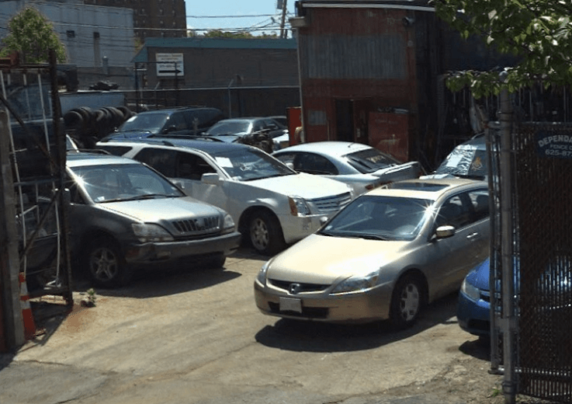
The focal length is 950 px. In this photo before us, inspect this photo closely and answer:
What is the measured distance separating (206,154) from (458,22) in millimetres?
8900

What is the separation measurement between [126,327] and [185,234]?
2.11m

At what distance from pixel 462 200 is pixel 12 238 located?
17.2ft

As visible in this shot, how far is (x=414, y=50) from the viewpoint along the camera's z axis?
850 inches

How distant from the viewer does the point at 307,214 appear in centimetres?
1427

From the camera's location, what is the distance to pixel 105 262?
12633mm

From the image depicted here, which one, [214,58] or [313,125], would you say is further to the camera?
[214,58]

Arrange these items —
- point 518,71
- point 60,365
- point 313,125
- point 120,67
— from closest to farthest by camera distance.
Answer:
1. point 518,71
2. point 60,365
3. point 313,125
4. point 120,67

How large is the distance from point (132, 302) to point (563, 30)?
7.39m

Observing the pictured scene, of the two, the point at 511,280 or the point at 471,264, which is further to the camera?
the point at 471,264

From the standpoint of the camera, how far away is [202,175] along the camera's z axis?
15.3 meters

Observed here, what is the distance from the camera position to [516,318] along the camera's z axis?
6.98m

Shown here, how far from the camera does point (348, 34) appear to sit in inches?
891

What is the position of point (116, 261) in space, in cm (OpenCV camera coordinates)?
(-223, 78, 1252)

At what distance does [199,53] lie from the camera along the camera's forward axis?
171ft

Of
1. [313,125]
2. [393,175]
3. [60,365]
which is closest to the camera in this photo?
[60,365]

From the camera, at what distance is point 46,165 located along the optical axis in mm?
11391

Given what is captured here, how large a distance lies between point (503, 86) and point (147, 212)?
275 inches

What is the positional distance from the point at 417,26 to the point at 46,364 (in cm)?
1428

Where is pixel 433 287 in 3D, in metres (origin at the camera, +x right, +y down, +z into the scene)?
(1.62, 0.94, 10.45)

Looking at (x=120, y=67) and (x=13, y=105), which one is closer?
(x=13, y=105)

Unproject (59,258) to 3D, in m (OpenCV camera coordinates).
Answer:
(-2.76, 0.68, 11.55)

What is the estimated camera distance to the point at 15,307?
10172 millimetres
